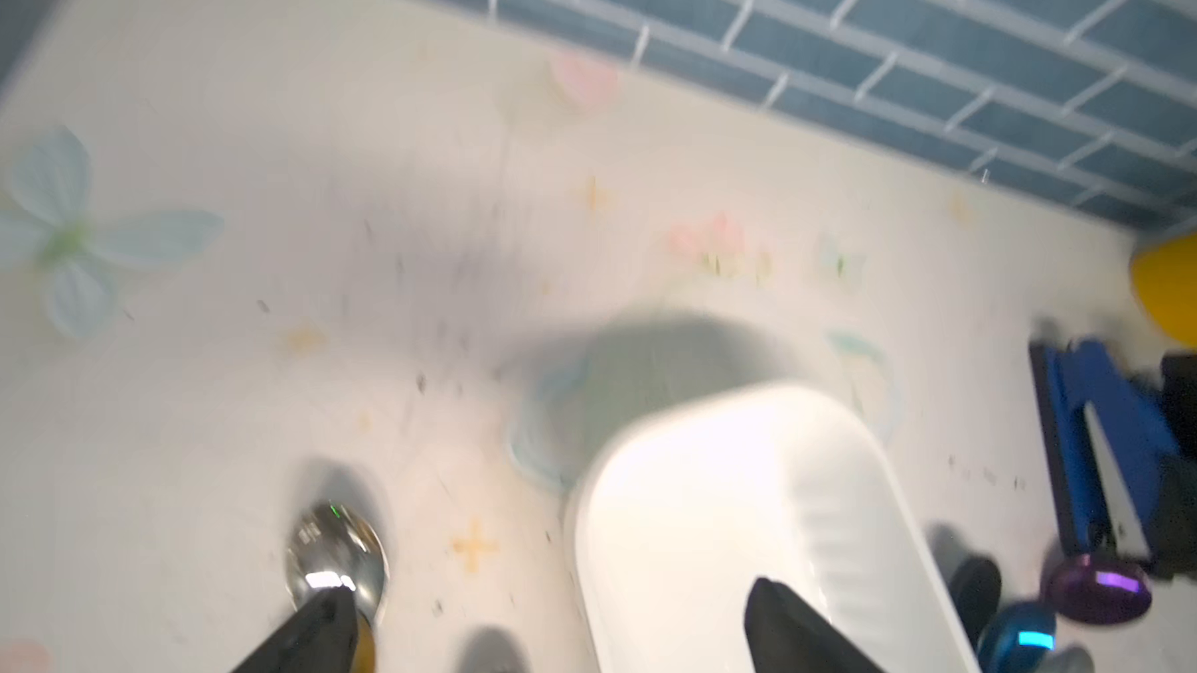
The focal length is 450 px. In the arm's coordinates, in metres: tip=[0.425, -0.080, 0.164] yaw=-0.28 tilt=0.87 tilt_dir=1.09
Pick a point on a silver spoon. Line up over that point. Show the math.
Silver spoon: at (336, 557)
Where the gripper would land: (486, 545)
Gap right in the picture ≈ -0.065 m
Gap up in the picture ≈ -0.003 m
Picture right, in the arm's axes = (cos(yaw), sin(yaw)) = (cos(-0.28), sin(-0.28)) = (0.961, -0.276)
Picture up, in the arm's axes = (-sin(yaw), cos(yaw)) = (0.276, 0.961)
Move = gap right × picture right + gap up × picture up = -0.065 × (0.961, -0.276) + (-0.003) × (0.276, 0.961) = (-0.063, 0.015) m
New position = tip + move = (0.425, -0.080) + (-0.063, 0.015) = (0.362, -0.065) m
Length of the move = √((-0.063)² + 0.015²) = 0.065 m
Lined up to begin with (within 0.02 m)? 0.065 ≥ 0.02, so no
